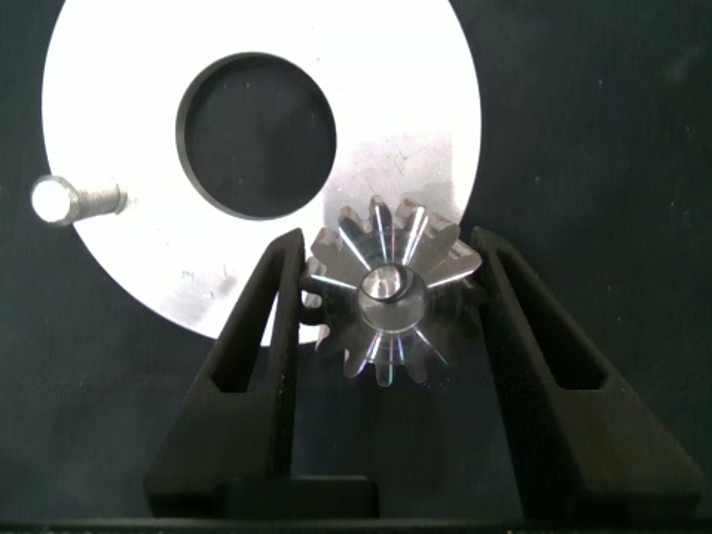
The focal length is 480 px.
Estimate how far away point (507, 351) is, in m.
0.093
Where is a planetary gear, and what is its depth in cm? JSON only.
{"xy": [387, 296], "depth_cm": 10.2}
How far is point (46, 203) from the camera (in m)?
0.128
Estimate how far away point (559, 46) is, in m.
0.140
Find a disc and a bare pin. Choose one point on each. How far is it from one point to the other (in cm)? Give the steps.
Disc: pixel (127, 88), depth ≈ 14.6 cm
Bare pin: pixel (55, 198), depth ≈ 12.8 cm
Difference in the image plane ≈ 3.8 cm
Depth difference = 14.6 - 12.8 = 1.8 cm
Distance = √(difference in the image plane² + depth difference²) = √(3.8² + 1.8²) = 4.2 cm
